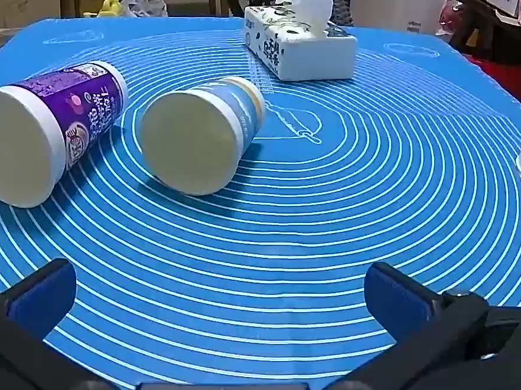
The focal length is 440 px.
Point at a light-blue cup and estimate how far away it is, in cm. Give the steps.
Location: (202, 134)
Endpoints: (191, 88), (218, 190)
Size in the image = sqrt((218 - 191)^2 + (190 - 88)^2) = 106 px
Real size ≈ 6.5 cm
Depth = focal length * real size / size in the image = 440 * 6.5 / 106 = 27.0 cm
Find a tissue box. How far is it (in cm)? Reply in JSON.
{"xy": [299, 45], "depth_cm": 42.7}
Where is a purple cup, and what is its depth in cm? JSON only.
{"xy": [39, 134], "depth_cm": 23.1}
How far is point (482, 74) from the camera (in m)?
0.524
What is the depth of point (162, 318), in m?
0.199
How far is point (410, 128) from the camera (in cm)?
37.4
